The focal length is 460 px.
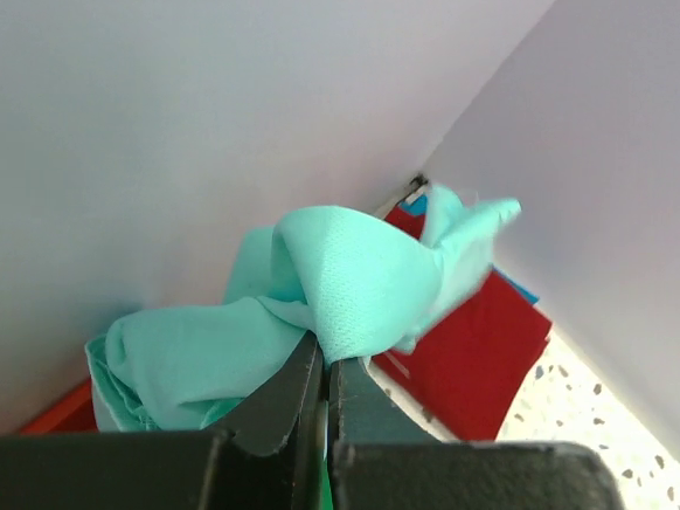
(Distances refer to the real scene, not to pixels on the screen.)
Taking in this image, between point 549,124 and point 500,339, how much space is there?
27.2 cm

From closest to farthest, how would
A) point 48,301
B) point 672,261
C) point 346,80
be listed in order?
1. point 48,301
2. point 346,80
3. point 672,261

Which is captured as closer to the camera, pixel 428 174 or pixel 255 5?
pixel 255 5

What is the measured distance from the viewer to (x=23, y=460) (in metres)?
0.033

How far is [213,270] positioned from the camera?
15.42 inches

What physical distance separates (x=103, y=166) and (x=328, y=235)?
112 millimetres

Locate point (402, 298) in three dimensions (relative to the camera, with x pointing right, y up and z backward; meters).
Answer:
(0.020, -0.014, -0.142)

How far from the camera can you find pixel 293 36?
20.6cm

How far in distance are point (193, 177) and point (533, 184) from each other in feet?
1.617

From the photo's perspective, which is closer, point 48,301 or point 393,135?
point 48,301

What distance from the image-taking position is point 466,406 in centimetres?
53.0

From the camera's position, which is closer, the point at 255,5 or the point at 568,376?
the point at 255,5

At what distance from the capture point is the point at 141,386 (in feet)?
0.598

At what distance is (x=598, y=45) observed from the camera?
46.5 centimetres

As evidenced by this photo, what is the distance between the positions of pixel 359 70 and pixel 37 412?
35.6cm

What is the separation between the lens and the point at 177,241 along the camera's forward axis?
0.294 m

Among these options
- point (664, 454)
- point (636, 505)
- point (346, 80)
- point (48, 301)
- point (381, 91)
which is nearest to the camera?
point (48, 301)

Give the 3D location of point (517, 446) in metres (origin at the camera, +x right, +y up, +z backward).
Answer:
(0.013, -0.014, -0.032)

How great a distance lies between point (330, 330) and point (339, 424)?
0.047m

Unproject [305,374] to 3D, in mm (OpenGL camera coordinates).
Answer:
(-8, -27, -102)

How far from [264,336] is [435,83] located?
1.108 feet

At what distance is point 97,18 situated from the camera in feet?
0.444

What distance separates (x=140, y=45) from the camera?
0.153 meters
